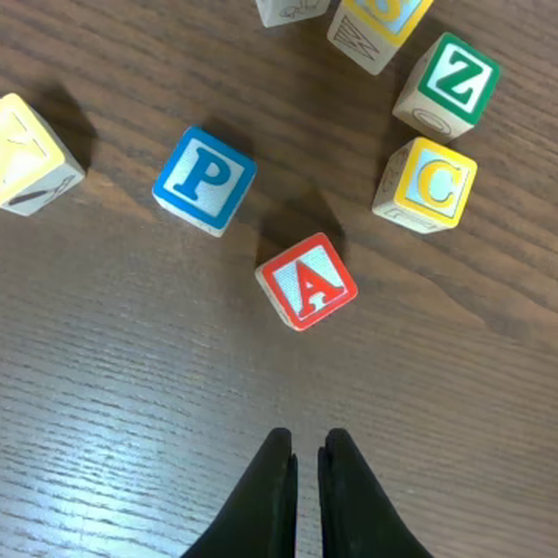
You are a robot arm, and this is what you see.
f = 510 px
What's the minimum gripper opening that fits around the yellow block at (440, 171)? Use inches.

Around 1 in across.

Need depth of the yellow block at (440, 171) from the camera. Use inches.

It's about 8 in away.

